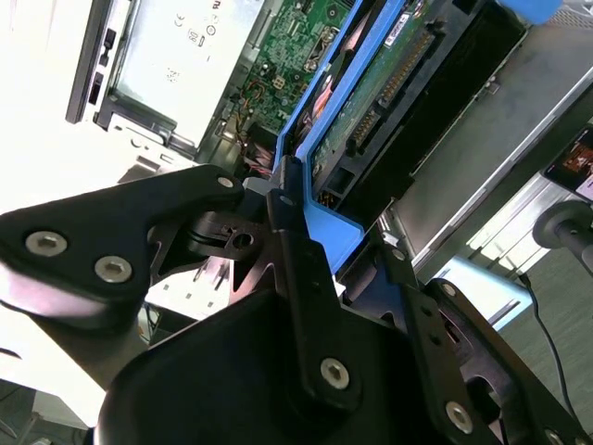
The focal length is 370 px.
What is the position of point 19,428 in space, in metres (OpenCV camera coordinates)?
(-1.563, 1.181, 2.061)

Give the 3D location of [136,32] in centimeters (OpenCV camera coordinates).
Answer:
(-11.7, -13.7, 26.6)

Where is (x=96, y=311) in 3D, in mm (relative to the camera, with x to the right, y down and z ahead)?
(-35, 16, 65)

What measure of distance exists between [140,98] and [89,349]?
272mm

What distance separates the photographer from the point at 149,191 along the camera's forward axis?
0.092 meters

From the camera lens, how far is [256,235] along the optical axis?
0.114 m

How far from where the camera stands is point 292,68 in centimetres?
40.9

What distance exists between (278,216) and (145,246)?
44 millimetres

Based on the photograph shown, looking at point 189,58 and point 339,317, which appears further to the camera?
point 189,58

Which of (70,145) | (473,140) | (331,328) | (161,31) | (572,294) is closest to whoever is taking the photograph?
(331,328)

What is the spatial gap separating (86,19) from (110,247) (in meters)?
0.253

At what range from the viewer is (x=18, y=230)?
0.218ft

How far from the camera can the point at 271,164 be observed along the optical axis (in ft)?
1.108

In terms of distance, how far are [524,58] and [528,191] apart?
199 mm

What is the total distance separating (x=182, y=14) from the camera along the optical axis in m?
0.260

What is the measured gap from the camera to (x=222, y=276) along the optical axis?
569 mm

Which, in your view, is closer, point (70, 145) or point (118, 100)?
point (118, 100)

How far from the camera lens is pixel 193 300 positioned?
2.070 ft

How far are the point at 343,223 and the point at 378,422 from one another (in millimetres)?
77

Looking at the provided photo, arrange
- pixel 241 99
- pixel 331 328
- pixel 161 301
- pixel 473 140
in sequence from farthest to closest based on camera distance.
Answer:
pixel 161 301, pixel 241 99, pixel 473 140, pixel 331 328

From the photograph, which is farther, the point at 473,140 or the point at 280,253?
the point at 473,140

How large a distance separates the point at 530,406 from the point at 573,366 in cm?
254.3

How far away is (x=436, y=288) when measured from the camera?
120mm
